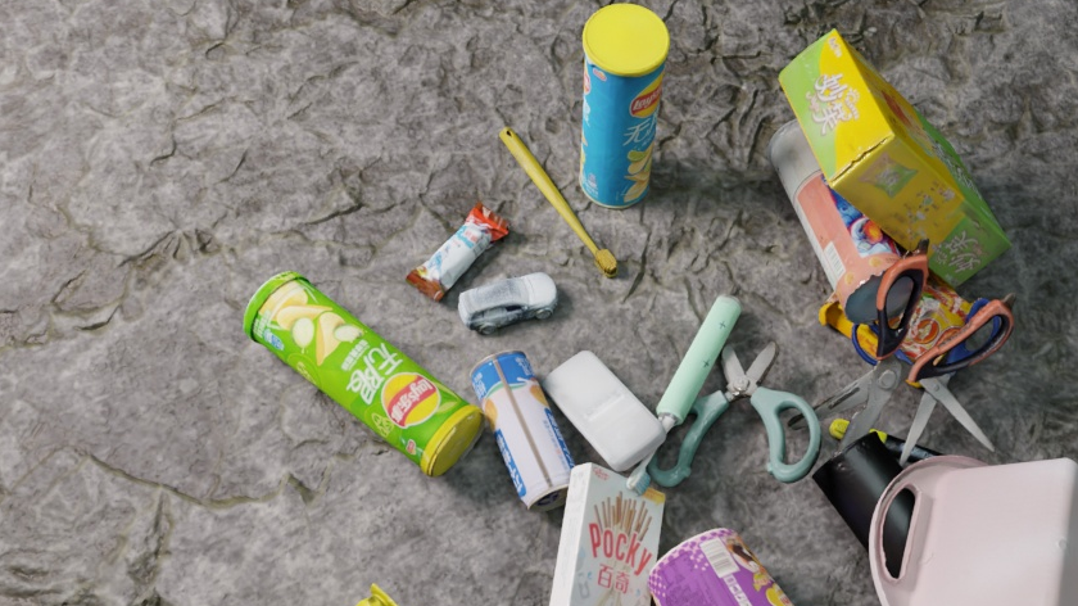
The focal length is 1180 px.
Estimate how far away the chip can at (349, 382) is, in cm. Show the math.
Opposite edges: (257, 290), (466, 452)
Real size across the line of sight ≈ 22.6 cm
Size in pixels = sqrt((466 - 257)^2 + (452 - 290)^2) = 264 px
Depth = focal length * real size / size in pixels = 1180 * 22.6 / 264 = 101.0 cm
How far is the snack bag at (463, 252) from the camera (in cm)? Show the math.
Opposite edges: (497, 214), (421, 292)
Real size across the line of sight ≈ 10.0 cm
Size in pixels = sqrt((497 - 421)^2 + (292 - 214)^2) = 109 px
Depth = focal length * real size / size in pixels = 1180 * 10.0 / 109 = 108.3 cm
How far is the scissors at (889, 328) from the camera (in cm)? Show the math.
Opposite edges: (907, 253), (907, 461)
Real size across the line of sight ≈ 18.0 cm
Size in pixels = 461 - 253 = 208 px
Depth = focal length * real size / size in pixels = 1180 * 18.0 / 208 = 102.1 cm
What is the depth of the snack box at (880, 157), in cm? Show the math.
Opposite edges: (788, 63), (988, 263)
Real size across the line of sight ≈ 25.3 cm
Size in pixels = sqrt((988 - 788)^2 + (263 - 63)^2) = 283 px
Depth = focal length * real size / size in pixels = 1180 * 25.3 / 283 = 105.5 cm
